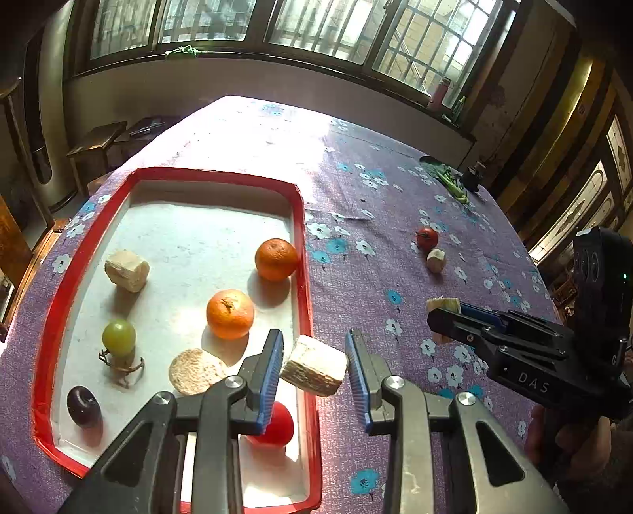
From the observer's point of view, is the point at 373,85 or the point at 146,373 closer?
the point at 146,373

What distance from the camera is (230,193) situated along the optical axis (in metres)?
0.26

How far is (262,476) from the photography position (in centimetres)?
11.4

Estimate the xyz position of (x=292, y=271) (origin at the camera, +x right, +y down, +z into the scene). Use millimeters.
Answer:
(-16, -1, 201)

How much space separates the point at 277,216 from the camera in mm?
263

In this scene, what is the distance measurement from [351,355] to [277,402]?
0.07 metres

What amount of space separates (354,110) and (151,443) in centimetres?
137.0

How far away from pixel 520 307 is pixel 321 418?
0.41 metres

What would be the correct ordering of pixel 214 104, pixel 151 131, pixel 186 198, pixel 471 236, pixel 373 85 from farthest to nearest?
pixel 373 85 → pixel 151 131 → pixel 214 104 → pixel 471 236 → pixel 186 198

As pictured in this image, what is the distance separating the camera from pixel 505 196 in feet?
3.62

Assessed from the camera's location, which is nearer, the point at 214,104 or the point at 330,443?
the point at 330,443

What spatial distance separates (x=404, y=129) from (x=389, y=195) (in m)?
1.06

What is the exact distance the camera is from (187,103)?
94.8cm

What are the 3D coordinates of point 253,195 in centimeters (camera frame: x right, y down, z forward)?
(-6.8, -8.8, 26.2)

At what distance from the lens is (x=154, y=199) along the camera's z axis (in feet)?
0.74

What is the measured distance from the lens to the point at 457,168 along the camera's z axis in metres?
1.26

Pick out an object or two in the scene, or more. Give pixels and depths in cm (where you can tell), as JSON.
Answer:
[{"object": "pale sugarcane chunk", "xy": [315, 370], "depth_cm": 9.7}, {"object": "dark plum", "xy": [84, 406]}, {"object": "red tomato", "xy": [277, 425], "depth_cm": 11.9}, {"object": "green grape", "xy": [119, 338], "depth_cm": 12.0}, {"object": "red tray", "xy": [300, 276], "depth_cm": 19.8}, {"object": "round slice", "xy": [196, 372], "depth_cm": 12.3}]

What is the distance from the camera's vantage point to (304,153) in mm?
384
